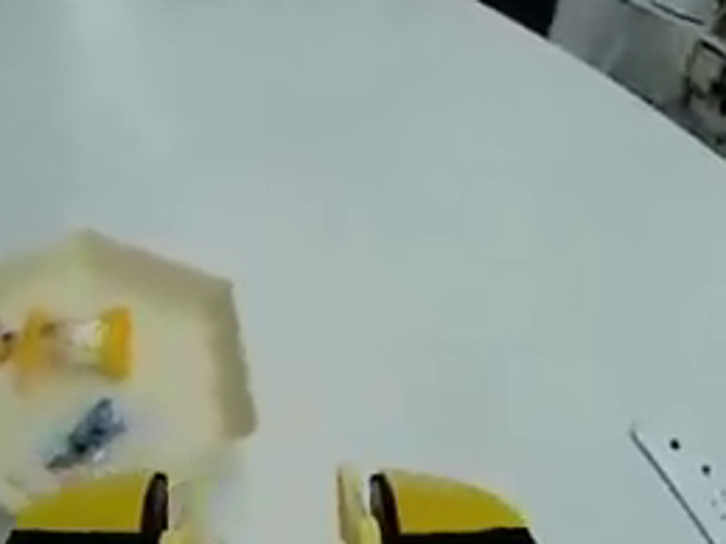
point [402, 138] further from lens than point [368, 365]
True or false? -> True
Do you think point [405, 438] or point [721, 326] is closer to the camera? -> That would be point [405, 438].
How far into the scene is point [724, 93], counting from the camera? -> 3.11 metres, roughly.
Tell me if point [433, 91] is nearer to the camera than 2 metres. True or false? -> True
